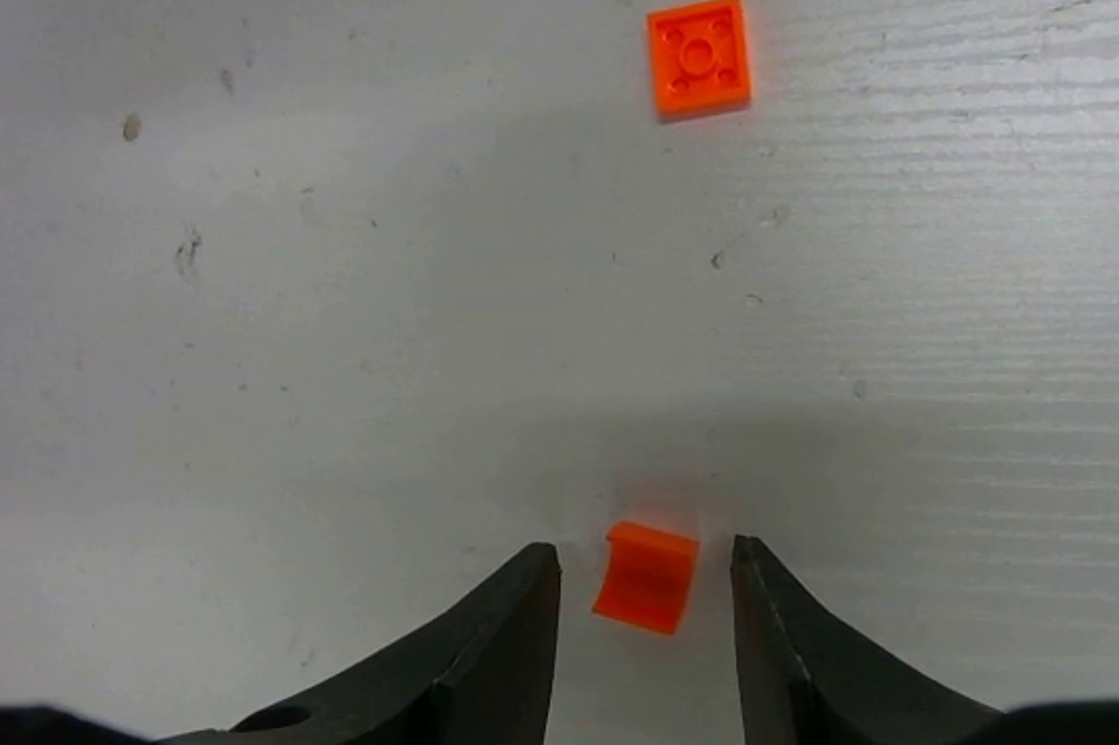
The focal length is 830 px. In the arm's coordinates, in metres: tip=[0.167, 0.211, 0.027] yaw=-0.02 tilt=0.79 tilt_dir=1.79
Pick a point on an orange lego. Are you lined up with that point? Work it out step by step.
Orange lego: pixel (653, 561)
Spot straight below the gripper: (649, 554)
Gap right in the image ~ 0.000 m
Gap up in the image ~ -0.001 m
Image right, in the arm's axes = (cos(yaw), sin(yaw)) = (cos(-0.02), sin(-0.02)) = (1.000, -0.020)
Image up, in the arm's axes = (-sin(yaw), cos(yaw)) = (0.020, 1.000)
Move = gap right * image right + gap up * image up = 0.000 * (1.000, -0.020) + (-0.001) * (0.020, 1.000) = (0.000, -0.001) m
Target = tip + move = (0.167, 0.211) + (0.000, -0.001) = (0.167, 0.210) m
Distance to move = sqrt(0.000**2 + (-0.001)**2) = 0.001 m
Lined up (within 0.02 m)? 0.001 < 0.02, so yes
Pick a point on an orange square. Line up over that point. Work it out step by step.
Orange square: pixel (699, 53)
Spot straight below the gripper: (649, 554)
Gap right in the image ~ 0.010 m
Gap up in the image ~ 0.086 m
Image right, in the arm's axes = (cos(yaw), sin(yaw)) = (cos(-0.02), sin(-0.02)) = (1.000, -0.020)
Image up, in the arm's axes = (-sin(yaw), cos(yaw)) = (0.020, 1.000)
Move = gap right * image right + gap up * image up = 0.010 * (1.000, -0.020) + 0.086 * (0.020, 1.000) = (0.012, 0.086) m
Target = tip + move = (0.167, 0.211) + (0.012, 0.086) = (0.179, 0.297) m
Distance to move = sqrt(0.012**2 + 0.086**2) = 0.087 m
Lined up before moving (within 0.02 m)? 0.087 >= 0.02, so no
